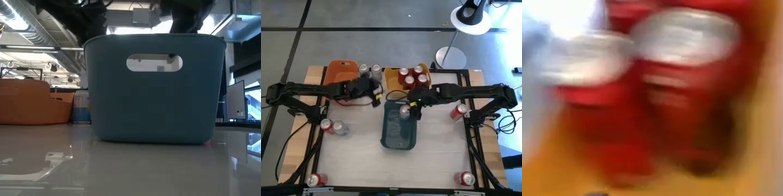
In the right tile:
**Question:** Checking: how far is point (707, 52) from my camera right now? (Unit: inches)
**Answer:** 10.8 inches

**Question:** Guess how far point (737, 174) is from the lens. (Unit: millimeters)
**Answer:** 345 millimeters

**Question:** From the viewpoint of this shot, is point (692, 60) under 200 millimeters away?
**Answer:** No

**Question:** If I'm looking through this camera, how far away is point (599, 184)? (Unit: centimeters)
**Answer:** 36.9 centimeters

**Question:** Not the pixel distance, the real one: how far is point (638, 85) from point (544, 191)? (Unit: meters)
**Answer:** 0.110 meters

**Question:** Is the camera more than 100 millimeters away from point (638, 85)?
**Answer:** Yes

